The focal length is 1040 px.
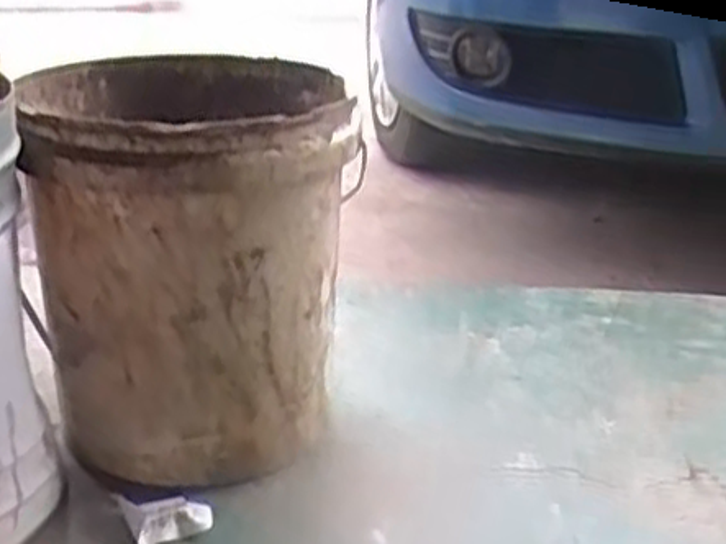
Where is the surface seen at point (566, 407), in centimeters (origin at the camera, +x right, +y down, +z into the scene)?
(19.7, 13.1, 100.5)

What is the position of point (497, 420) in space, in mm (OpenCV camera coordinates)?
(127, 140, 978)

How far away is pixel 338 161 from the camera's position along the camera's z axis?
810 mm

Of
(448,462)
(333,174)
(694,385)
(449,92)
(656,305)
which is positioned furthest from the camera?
(449,92)

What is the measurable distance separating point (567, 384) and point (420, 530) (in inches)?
11.67

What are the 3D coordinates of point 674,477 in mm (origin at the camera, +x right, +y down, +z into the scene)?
(260, 172, 867)

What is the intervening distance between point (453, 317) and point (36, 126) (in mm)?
561

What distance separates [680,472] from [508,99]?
574mm

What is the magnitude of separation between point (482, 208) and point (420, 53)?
0.283 metres

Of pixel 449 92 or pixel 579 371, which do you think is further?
pixel 449 92

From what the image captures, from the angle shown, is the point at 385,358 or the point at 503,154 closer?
the point at 385,358

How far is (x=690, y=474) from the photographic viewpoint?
2.874 ft

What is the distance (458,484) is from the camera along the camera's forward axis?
909 millimetres

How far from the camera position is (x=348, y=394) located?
41.63 inches

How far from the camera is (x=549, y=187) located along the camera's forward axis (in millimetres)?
1475

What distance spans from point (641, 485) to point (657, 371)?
0.253m

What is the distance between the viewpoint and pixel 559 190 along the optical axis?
1450 mm

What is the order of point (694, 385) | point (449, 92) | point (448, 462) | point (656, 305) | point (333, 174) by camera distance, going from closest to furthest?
point (333, 174), point (448, 462), point (694, 385), point (656, 305), point (449, 92)

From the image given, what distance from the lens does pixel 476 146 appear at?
1.486 meters

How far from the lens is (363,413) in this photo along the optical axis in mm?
1033

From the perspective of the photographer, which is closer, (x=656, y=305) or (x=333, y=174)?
(x=333, y=174)

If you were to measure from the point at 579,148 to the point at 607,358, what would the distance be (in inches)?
12.64

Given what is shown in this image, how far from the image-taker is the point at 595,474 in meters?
0.879
